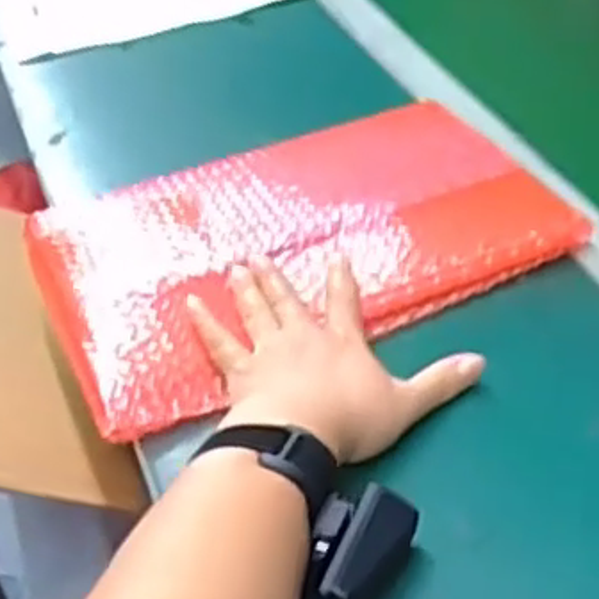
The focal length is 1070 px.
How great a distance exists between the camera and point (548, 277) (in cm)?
67.6

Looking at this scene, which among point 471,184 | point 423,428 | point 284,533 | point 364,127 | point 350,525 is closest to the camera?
point 284,533

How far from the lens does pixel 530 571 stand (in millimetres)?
491

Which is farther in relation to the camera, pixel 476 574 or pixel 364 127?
pixel 364 127

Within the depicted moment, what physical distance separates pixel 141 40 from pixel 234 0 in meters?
0.102

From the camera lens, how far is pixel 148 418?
1.952 feet

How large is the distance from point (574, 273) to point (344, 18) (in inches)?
17.97

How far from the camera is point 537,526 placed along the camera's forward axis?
0.512 meters

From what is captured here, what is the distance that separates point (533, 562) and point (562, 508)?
0.037 meters

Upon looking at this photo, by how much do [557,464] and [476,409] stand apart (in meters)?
0.060

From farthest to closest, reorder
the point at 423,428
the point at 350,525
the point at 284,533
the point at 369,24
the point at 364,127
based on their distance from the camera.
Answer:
the point at 369,24 > the point at 364,127 > the point at 423,428 > the point at 350,525 > the point at 284,533

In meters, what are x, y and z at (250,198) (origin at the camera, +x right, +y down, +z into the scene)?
(-0.031, -0.064, 0.718)

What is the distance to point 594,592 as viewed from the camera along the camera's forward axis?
0.479 metres

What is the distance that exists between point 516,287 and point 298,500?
10.75 inches

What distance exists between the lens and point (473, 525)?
0.515m

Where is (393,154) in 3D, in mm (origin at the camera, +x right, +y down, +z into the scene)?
(66, -99, 761)

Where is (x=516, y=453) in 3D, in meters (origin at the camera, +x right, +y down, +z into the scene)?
(0.115, 0.081, 0.557)

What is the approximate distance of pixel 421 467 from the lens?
1.805ft

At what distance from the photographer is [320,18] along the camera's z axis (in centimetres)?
106.5

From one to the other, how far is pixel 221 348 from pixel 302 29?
21.17 inches

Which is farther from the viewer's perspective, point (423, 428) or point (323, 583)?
point (423, 428)

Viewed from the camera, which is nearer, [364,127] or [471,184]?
[471,184]

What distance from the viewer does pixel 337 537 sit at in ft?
1.570
